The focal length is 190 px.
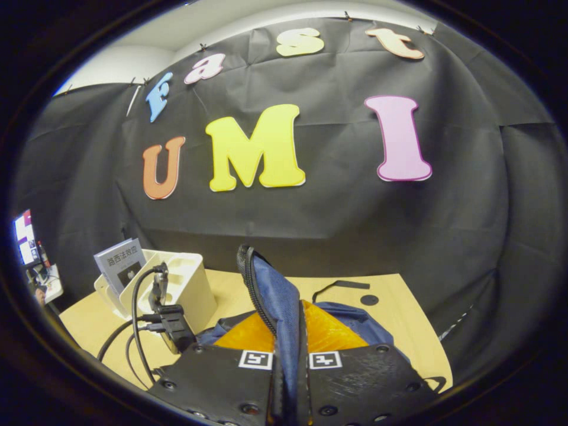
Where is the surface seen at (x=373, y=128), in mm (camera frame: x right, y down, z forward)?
(246, -278, 459)

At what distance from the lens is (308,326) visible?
98 millimetres

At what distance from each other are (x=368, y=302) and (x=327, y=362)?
510 millimetres

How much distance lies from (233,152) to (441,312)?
1.028 m

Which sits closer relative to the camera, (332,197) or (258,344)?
(258,344)

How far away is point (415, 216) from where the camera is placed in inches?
18.79

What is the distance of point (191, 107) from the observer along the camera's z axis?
64.7 centimetres

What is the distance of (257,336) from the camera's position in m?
0.085

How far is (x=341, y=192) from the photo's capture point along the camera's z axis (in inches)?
20.71

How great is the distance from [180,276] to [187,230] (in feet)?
1.214

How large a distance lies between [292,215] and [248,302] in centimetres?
32.8

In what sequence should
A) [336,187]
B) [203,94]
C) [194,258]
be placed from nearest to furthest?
[194,258], [336,187], [203,94]

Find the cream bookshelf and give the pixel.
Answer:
(180, 283)

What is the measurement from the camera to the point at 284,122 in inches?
21.77

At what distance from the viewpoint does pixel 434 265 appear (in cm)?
47.9

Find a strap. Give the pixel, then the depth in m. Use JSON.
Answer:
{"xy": [356, 285], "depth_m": 0.551}

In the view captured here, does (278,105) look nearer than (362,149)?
No

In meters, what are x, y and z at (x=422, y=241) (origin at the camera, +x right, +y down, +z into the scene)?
(0.433, 0.087, 0.490)

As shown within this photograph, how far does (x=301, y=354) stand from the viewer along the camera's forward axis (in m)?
0.069
